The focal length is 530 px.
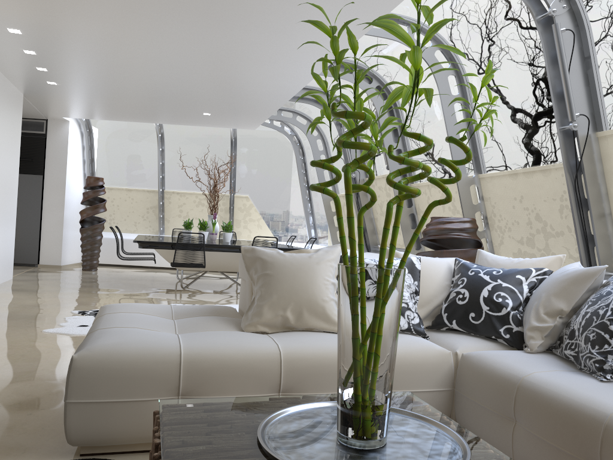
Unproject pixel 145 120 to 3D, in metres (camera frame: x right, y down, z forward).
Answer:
(-2.99, -2.04, 9.87)

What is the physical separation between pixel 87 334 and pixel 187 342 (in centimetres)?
62

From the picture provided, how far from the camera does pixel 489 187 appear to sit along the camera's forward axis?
5.54 metres

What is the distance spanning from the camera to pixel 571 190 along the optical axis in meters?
4.20

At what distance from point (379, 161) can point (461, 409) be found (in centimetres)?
574

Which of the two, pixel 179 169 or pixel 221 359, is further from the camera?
pixel 179 169

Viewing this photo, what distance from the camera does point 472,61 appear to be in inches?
212

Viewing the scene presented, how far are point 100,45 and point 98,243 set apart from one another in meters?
5.34

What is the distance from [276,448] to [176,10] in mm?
4233

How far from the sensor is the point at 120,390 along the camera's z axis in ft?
7.42

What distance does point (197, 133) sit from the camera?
446 inches

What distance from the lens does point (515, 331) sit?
2856 mm

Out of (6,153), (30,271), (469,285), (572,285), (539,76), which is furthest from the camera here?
(30,271)

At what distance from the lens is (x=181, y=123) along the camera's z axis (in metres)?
10.0

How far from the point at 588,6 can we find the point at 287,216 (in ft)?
27.9

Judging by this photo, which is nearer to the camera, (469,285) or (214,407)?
(214,407)

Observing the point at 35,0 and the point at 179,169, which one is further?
the point at 179,169

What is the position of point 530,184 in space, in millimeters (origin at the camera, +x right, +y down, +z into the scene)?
(2087, -428, 4956)

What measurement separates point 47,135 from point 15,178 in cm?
252

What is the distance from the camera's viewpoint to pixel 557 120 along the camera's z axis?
13.6ft

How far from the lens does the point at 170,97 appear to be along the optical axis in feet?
26.1

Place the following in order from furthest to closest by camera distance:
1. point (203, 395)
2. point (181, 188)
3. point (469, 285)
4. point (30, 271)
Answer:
point (181, 188) → point (30, 271) → point (469, 285) → point (203, 395)

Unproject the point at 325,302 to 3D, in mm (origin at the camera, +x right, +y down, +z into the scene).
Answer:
(106, 393, 2893)
